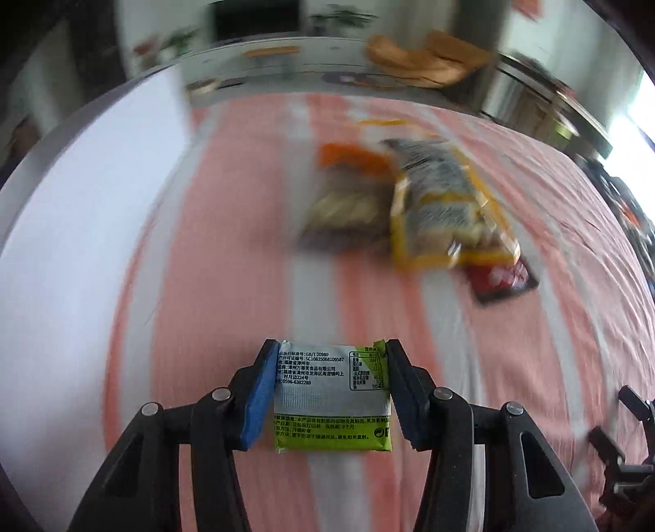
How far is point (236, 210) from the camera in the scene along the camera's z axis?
163mm

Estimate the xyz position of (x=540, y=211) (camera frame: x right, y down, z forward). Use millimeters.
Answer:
(230, -74, 199)

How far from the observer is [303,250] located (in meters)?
0.15

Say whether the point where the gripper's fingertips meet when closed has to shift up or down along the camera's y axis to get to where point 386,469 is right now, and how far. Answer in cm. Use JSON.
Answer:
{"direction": "down", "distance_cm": 5.7}

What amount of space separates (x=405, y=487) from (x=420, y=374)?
6.8cm

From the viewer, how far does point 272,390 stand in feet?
0.31

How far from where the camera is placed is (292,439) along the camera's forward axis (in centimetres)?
9.0

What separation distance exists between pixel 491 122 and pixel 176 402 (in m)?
0.54

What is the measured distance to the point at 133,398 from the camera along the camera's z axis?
0.315 feet

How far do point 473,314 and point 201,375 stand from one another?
6.25 inches

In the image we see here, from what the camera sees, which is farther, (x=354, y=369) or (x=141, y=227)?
(x=141, y=227)

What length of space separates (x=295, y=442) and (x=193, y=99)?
2.24 meters

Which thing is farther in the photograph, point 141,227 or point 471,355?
point 141,227

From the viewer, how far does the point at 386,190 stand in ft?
0.52

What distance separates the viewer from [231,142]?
8.15 inches

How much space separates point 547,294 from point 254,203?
239 millimetres

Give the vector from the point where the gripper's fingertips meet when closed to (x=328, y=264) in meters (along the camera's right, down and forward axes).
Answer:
(-0.002, -0.043, 0.016)

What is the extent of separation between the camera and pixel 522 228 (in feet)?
0.59

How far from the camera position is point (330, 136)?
0.22m

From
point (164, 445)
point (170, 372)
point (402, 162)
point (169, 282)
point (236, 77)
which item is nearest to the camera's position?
point (164, 445)

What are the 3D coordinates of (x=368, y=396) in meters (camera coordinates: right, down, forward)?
(0.015, 0.049, 0.097)

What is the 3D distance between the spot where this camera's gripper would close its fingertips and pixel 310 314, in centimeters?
2.0

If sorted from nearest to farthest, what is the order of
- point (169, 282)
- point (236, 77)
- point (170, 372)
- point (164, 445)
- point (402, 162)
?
point (164, 445) → point (170, 372) → point (169, 282) → point (402, 162) → point (236, 77)

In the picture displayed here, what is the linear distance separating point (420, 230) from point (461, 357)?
0.247ft

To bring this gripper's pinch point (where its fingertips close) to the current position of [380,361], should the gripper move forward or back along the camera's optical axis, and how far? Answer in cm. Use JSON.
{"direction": "back", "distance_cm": 2.8}

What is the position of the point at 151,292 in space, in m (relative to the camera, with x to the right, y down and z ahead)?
(-0.113, 0.008, 0.128)

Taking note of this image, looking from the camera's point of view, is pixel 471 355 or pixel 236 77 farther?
pixel 236 77
